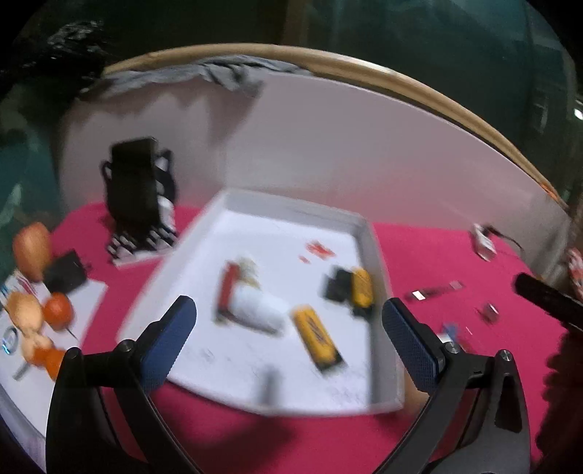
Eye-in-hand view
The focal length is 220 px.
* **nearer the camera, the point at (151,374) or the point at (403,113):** point at (151,374)
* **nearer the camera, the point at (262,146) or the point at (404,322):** point at (404,322)
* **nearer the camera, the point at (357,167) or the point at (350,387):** point at (350,387)
